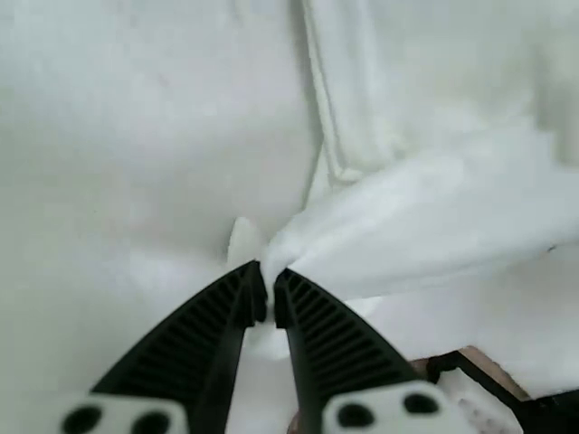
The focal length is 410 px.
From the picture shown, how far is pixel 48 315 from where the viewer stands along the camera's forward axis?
18.9 centimetres

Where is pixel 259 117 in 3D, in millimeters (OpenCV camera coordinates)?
(-11, -37, 151)

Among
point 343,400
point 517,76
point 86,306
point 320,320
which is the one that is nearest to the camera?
point 343,400

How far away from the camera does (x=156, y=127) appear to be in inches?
6.00

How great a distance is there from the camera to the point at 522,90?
148 mm

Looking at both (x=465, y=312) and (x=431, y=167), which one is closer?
(x=431, y=167)

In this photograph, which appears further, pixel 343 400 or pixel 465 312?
pixel 465 312

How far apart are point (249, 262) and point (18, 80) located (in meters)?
0.105

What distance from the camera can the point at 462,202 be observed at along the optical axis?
0.513ft

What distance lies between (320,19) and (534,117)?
8.4 centimetres

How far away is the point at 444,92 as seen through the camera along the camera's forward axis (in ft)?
0.488

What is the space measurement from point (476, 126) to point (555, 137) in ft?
0.093

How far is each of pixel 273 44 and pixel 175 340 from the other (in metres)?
0.101

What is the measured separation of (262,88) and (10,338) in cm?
16.8

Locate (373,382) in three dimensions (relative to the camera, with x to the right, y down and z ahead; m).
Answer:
(0.017, 0.034, 0.084)

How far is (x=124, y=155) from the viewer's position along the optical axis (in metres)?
0.157

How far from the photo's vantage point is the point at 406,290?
178 mm

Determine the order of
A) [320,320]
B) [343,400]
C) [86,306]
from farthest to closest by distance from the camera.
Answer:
[86,306] > [320,320] > [343,400]

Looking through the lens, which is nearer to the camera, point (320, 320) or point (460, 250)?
point (320, 320)

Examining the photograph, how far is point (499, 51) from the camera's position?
0.143 metres

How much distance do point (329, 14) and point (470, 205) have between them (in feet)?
0.285

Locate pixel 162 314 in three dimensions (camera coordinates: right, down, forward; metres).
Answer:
(-0.059, 0.045, 0.190)

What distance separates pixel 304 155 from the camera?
0.518ft
